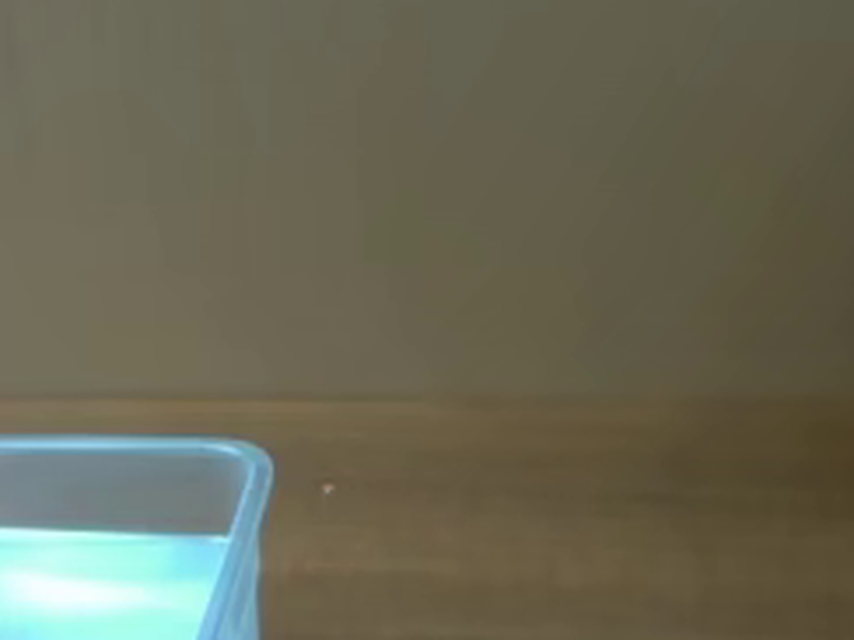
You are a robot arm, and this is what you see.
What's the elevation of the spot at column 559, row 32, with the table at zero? 19.3 cm.
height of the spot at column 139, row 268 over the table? 7.4 cm.
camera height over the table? 25.9 cm.
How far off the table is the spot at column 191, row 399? 0.0 cm.
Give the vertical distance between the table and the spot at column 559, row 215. 10.3 cm.
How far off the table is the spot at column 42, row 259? 7.8 cm.
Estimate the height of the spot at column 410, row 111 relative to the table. 15.6 cm.
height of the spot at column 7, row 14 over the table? 20.2 cm.
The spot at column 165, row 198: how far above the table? 11.2 cm.
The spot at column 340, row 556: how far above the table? 0.0 cm.
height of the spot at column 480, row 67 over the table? 17.7 cm.
